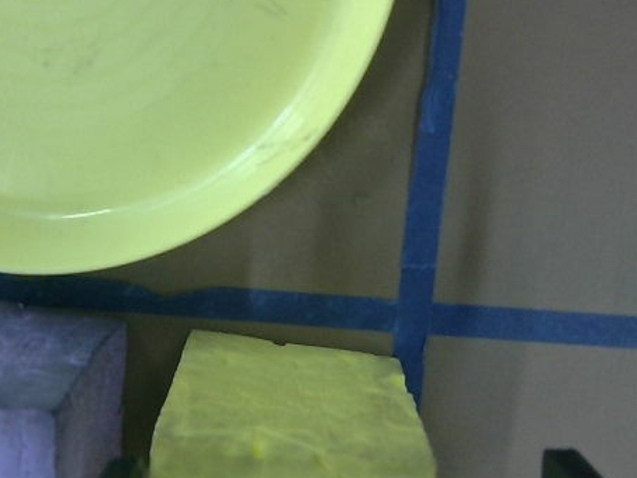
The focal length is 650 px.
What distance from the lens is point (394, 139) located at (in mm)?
181

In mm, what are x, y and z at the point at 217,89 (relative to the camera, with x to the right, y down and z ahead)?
(-27, -40, 173)

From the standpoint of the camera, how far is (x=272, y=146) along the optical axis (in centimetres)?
16.9

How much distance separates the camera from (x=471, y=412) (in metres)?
0.199

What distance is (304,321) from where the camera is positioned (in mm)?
192

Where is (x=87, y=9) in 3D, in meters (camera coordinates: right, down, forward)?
(-0.061, -0.061, 0.169)

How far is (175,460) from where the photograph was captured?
136mm

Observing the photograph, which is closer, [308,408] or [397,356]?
[308,408]

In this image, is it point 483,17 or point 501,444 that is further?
point 501,444

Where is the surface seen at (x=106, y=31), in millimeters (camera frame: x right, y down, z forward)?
(-57, -55, 170)

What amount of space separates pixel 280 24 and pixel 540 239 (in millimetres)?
95

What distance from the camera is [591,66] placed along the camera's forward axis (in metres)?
0.179

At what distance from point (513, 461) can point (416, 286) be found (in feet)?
0.211

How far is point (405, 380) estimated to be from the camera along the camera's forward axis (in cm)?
19.6

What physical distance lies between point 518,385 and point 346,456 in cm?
8.1

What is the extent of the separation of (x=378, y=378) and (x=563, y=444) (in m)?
0.068

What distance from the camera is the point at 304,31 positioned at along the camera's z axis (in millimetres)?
170

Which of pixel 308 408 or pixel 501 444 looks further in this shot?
pixel 501 444

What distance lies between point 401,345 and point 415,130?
2.48 inches

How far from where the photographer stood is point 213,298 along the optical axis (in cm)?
18.9

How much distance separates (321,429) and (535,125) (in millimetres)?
101
